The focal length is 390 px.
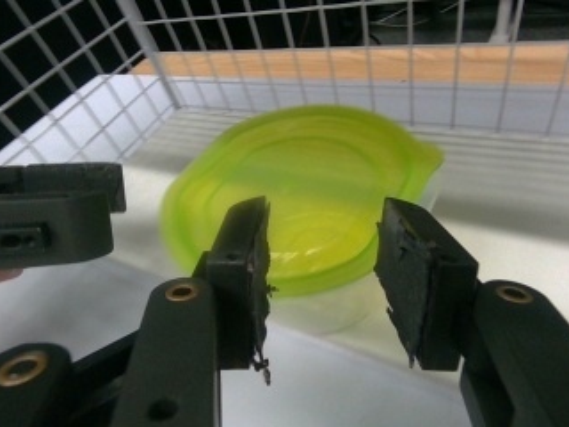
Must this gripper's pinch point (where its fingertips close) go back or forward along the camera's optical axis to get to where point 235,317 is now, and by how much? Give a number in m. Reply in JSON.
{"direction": "back", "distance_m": 0.041}

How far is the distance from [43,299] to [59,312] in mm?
21

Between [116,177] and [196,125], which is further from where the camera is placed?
[196,125]

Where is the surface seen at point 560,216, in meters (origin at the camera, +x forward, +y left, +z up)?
(0.182, -0.132, -0.001)

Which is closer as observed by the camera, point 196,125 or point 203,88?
point 196,125

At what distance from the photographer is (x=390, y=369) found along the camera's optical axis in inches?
6.68

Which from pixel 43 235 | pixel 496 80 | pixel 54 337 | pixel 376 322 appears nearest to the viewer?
pixel 43 235

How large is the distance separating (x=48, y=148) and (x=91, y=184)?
28.0 cm

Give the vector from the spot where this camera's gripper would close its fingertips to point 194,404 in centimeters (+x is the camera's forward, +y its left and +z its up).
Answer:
(-6.9, 1.9, -1.5)

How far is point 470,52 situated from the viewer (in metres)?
0.345

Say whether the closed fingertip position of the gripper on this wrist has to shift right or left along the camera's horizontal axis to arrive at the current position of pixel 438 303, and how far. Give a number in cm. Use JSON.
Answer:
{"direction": "right", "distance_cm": 1.9}

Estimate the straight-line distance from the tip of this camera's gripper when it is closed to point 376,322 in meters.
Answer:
0.080

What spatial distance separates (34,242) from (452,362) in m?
0.123

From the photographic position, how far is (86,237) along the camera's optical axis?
128mm

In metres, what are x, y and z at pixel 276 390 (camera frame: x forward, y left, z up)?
(0.177, 0.004, -0.081)

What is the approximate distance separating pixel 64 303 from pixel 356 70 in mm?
306

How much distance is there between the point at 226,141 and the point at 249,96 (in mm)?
142

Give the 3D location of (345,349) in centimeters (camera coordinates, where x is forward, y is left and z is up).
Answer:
(17.8, -2.8, -6.3)

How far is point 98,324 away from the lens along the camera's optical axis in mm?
229

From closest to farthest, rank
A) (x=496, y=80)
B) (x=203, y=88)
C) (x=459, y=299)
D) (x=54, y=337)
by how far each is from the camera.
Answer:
1. (x=459, y=299)
2. (x=54, y=337)
3. (x=496, y=80)
4. (x=203, y=88)

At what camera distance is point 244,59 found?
16.91 inches

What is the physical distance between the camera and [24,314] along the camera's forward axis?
0.250m

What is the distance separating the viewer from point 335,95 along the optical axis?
30.7cm

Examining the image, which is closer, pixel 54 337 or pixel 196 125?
pixel 54 337

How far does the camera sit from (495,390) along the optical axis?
6.2 centimetres

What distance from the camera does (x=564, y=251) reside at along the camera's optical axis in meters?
0.171
